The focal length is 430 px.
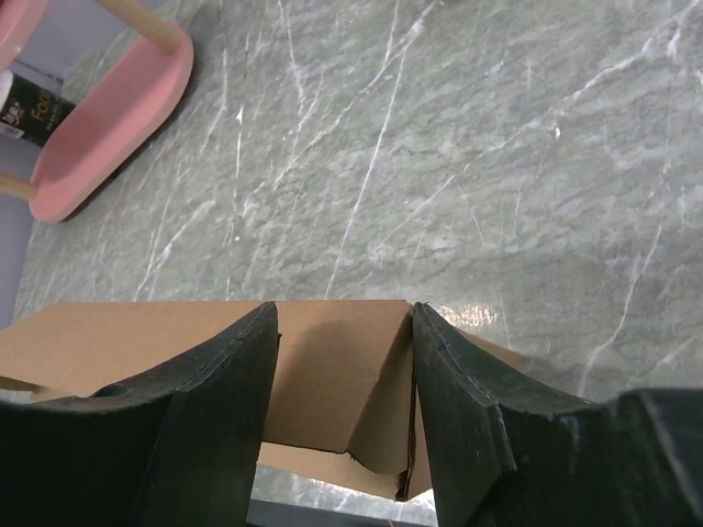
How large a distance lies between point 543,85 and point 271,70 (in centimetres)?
32.0

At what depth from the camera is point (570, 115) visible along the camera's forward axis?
0.323 meters

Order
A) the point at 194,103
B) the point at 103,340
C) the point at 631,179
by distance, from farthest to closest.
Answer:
1. the point at 194,103
2. the point at 631,179
3. the point at 103,340

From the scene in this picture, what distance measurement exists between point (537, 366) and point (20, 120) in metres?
0.847

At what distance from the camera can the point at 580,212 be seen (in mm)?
303

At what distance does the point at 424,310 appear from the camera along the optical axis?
0.137 metres

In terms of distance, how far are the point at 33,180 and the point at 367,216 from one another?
657 mm

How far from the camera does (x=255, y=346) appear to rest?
115mm

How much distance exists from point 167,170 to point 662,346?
22.57 inches

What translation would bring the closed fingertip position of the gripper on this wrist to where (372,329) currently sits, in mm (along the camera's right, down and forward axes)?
(10, 5, 1)

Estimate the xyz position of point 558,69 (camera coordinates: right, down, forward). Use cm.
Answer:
(15.6, -15.1, 33.6)

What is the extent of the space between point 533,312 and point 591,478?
28.2 centimetres

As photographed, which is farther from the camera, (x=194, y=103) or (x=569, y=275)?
(x=194, y=103)

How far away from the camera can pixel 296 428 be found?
0.417 ft

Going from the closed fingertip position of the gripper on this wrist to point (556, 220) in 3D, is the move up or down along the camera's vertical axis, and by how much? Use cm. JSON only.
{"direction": "up", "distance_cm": 4.8}

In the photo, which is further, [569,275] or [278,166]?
[278,166]

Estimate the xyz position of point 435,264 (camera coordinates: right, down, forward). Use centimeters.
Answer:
(6.1, 0.2, 35.0)

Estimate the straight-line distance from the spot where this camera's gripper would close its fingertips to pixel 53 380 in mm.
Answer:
147

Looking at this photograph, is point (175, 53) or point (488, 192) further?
point (175, 53)

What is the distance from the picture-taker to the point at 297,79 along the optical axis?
0.489 meters

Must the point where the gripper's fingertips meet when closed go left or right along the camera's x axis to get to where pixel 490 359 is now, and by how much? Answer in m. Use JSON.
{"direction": "right", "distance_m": 0.034}

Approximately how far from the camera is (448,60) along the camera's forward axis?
0.391m

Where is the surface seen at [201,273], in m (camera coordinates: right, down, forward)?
(-0.181, 0.015, 0.494)

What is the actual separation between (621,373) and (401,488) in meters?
0.192

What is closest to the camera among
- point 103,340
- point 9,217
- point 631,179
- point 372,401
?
point 372,401

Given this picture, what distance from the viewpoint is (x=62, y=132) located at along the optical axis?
71.1 cm

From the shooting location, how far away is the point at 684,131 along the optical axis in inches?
11.13
